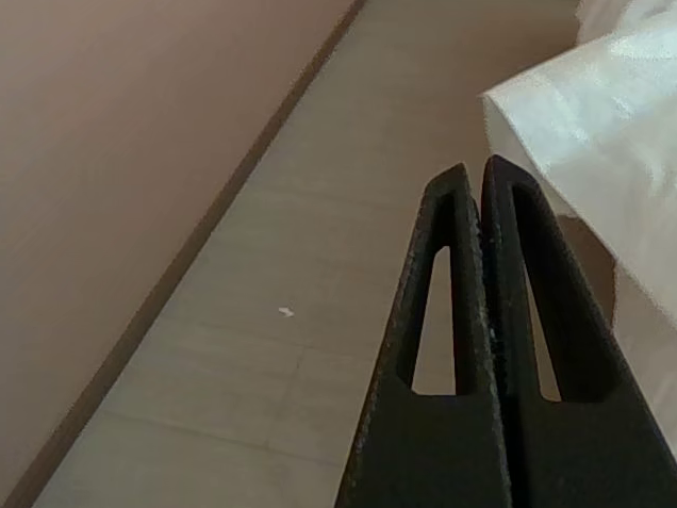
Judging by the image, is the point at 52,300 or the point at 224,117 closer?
the point at 52,300

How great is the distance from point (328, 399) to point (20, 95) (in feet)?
1.97

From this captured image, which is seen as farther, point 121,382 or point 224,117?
point 224,117

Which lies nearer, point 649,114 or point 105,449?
point 649,114

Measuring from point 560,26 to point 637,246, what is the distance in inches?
70.07

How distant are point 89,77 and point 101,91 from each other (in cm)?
3.0

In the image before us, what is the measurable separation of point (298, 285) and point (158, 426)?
1.121ft

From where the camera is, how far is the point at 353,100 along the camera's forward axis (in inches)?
67.98

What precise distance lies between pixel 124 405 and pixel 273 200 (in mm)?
523

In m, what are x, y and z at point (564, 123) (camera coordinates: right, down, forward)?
(0.193, -0.111, 0.568)

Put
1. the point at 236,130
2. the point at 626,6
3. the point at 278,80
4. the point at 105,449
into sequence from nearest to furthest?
the point at 626,6 < the point at 105,449 < the point at 236,130 < the point at 278,80

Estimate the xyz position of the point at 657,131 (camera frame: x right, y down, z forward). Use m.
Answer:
(0.250, -0.096, 0.514)

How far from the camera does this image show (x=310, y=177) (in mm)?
1503

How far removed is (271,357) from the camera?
1.16 meters

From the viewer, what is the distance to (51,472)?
102.2 cm

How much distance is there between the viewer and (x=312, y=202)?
4.735 feet

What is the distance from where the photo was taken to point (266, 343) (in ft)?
3.87

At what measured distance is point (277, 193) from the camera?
1.47m

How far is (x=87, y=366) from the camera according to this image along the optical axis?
107.4 cm

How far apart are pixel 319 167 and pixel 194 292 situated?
42.4 centimetres

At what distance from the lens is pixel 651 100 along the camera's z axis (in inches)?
21.42

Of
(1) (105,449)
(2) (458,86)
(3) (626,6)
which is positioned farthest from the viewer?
(2) (458,86)

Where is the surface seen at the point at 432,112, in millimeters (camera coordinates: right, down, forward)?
(235, -350, 1686)
